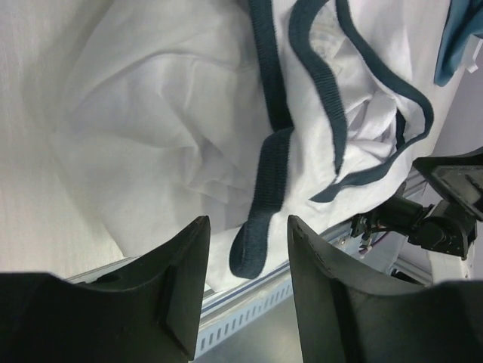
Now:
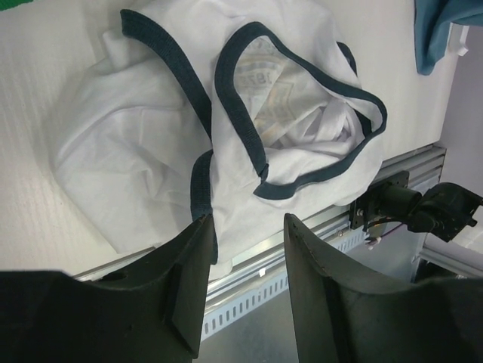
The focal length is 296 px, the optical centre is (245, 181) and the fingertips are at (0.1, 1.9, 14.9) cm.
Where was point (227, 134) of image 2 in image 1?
[315, 111]
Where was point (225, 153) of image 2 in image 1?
[311, 137]
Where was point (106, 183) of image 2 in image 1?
[128, 156]
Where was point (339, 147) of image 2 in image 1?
[382, 149]
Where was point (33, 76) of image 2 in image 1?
out of view
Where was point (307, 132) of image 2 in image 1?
[350, 127]
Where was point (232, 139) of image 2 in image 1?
[320, 119]
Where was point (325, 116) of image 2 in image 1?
[370, 111]
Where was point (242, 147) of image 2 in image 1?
[329, 132]
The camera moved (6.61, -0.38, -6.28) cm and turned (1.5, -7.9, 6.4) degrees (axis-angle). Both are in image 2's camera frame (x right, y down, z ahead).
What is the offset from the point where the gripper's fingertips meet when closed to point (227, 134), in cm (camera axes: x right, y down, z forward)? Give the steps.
In image 1: (315, 111)
Lens distortion: small
Corrected for the turn = (315, 111) rotated by (-1.5, 7.9, -6.4) degrees = (351, 106)
Disparity in x = 351 - 227 = 124 px
Pixels from centre = 351 - 245 = 106 px
Depth = (focal length × move right - pixels from centre × move ahead) / disparity = (296 × 6.61 - 106 × (-6.28)) / 124 = (1956.56 - (-665.68)) / 124 = 2622.24 / 124 = 21.1 cm
Right of the camera = (x - centre x) × depth / focal length = (227 - 245) × 21.1 / 296 = -1.3 cm
Down from the camera = (y - centre y) × depth / focal length = (134 - 181) × 21.1 / 296 = -3.4 cm
Offset = (right, down, depth) - fingertips = (-1.3, -3.4, 21.1) - (0.1, 1.9, 14.9) = (-1.4, -5.3, 6.2) cm
Would closing now pinch that exact spot? no
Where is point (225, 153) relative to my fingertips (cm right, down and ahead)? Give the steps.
In image 1: (311, 137)
Lens distortion: small
Corrected for the turn = (311, 137) rotated by (-1.5, 7.9, -6.4) degrees = (350, 134)
Disparity in x = 350 - 225 = 125 px
Pixels from centre = 350 - 245 = 105 px
Depth = (focal length × move right - pixels from centre × move ahead) / disparity = (296 × 6.61 - 105 × (-6.28)) / 125 = (1956.56 - (-659.4)) / 125 = 2615.96 / 125 = 20.9 cm
Right of the camera = (x - centre x) × depth / focal length = (225 - 245) × 20.9 / 296 = -1.4 cm
Down from the camera = (y - centre y) × depth / focal length = (153 - 181) × 20.9 / 296 = -2.0 cm
Offset = (right, down, depth) - fingertips = (-1.4, -2.0, 20.9) - (0.1, 1.9, 14.9) = (-1.5, -3.9, 6.0) cm
Would closing now pinch that exact spot? no
